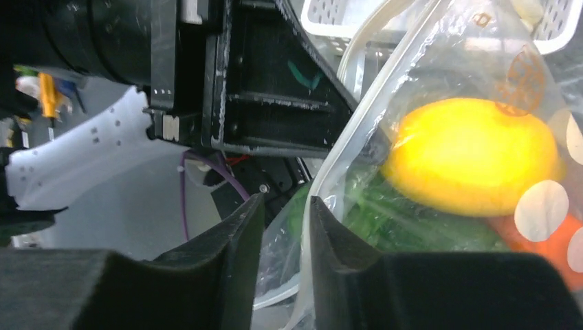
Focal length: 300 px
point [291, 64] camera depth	13.2 cm
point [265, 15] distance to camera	12.4 cm
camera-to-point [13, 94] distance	16.1 cm
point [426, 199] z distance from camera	14.8 cm
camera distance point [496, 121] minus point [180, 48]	2.3 cm
